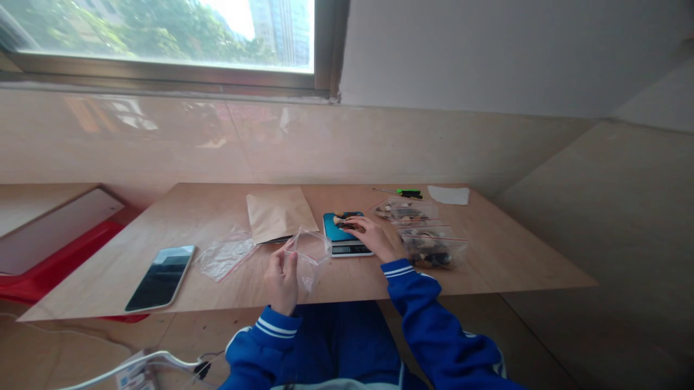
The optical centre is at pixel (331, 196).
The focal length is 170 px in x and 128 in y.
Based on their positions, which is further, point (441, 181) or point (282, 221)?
point (441, 181)

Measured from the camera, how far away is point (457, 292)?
0.379 metres

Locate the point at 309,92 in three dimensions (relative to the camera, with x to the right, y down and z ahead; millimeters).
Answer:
(-59, -378, 474)

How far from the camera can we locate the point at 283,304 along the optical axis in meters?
0.278

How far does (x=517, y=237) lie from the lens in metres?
0.529

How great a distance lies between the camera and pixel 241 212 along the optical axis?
1.881ft

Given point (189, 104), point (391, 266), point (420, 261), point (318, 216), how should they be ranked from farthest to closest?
point (189, 104) → point (318, 216) → point (420, 261) → point (391, 266)

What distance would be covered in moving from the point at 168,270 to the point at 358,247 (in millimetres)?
442

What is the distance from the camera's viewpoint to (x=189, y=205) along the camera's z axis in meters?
0.572

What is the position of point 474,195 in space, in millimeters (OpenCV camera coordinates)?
(586, -6, 709)

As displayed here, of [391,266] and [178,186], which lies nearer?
[391,266]

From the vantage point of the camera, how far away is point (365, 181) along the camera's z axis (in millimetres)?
726

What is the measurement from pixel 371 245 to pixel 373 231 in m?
0.040

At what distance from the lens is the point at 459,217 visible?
60.2 centimetres

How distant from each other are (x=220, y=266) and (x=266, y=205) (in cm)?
22.9

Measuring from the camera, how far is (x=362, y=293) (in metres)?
0.375

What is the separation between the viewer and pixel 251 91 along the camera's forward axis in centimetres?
45.8

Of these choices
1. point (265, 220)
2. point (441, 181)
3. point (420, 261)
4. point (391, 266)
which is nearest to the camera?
point (391, 266)

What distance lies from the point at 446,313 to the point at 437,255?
181 millimetres

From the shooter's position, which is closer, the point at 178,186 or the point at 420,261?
the point at 420,261

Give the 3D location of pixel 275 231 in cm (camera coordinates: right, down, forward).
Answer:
(-14.8, 12.4, 46.2)

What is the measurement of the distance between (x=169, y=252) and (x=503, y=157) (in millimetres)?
1163

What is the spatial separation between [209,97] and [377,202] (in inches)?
25.63
